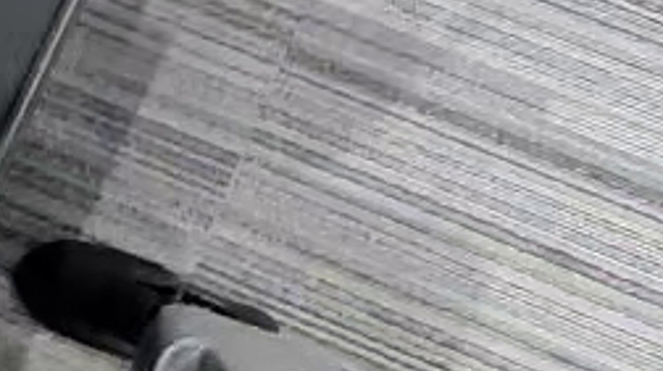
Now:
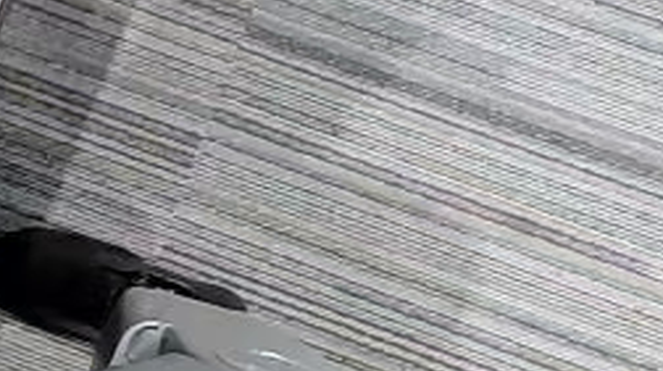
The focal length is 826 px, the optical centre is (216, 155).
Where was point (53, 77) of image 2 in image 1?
[96, 92]
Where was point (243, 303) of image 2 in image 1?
[276, 324]
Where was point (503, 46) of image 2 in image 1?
[544, 78]
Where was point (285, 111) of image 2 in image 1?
[323, 134]
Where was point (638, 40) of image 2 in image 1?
out of view
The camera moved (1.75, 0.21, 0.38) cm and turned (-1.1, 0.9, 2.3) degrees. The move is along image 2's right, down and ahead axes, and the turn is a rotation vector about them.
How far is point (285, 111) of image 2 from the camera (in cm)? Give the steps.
Same point in image 1: (323, 134)
Lens distortion: small
With the camera's turn undone = (323, 134) rotated by (1.1, -0.9, -2.3) degrees = (309, 114)
Parallax in x = 309 - 285 = 24 px
Pixels from centre = 309 - 216 = 93 px
Depth = (focal length × move right - pixels from centre × move ahead) / parallax = (826 × 1.75 - 93 × 0.38) / 24 = (1445.5 - 35.34) / 24 = 1410.16 / 24 = 58.8 cm
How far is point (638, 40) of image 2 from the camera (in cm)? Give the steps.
Same point in image 1: out of view, so can't triangulate
Depth ≈ 59.9 cm
